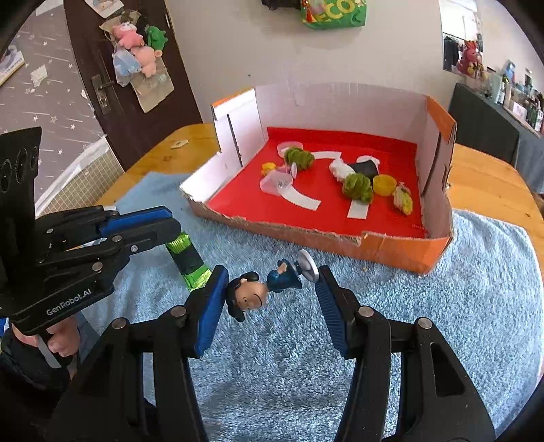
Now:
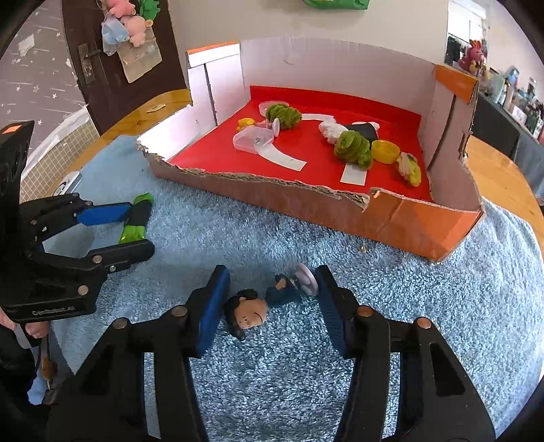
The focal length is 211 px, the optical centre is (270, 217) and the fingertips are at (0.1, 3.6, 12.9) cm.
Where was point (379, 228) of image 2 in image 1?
[375, 254]
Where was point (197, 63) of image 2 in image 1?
[221, 114]
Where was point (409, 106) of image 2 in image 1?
[405, 137]
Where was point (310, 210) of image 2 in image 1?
[324, 244]
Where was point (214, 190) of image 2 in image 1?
[250, 229]
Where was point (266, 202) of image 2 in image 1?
[291, 238]
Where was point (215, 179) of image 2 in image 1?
[253, 224]
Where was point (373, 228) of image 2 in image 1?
[371, 253]
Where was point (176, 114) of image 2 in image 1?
[209, 161]
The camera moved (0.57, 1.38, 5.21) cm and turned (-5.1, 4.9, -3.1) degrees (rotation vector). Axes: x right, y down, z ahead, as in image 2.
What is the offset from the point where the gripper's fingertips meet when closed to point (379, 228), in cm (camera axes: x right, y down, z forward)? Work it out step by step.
Match in image 1: (375, 254)
Lens distortion: too large to triangulate
Estimated depth ~ 11.2 cm
Right of the camera ~ 6.5 cm
Down from the camera ~ 0.7 cm
Offset = (right, down, depth) - fingertips = (6.5, 0.7, 11.2) - (0.1, 3.6, 12.9) = (6.4, -2.9, -1.7) cm
If I closed now, would that point be between the fingertips? no
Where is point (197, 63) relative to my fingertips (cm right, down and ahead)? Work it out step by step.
Match in image 1: (221, 114)
Lens distortion: too large to triangulate
Estimated depth ~ 18.5 cm
Right of the camera ~ -8.5 cm
Down from the camera ~ -18.0 cm
Offset = (right, down, depth) - fingertips = (-8.5, -18.0, 18.5) - (0.1, 3.6, 12.9) = (-8.6, -21.6, 5.6) cm
If I closed now, would that point be between the fingertips? no
